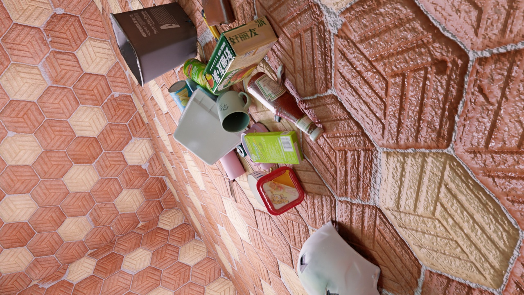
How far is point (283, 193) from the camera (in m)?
1.024
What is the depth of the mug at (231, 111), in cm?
108.9
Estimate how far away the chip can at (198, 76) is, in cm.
120.2
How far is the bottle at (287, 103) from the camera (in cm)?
84.9
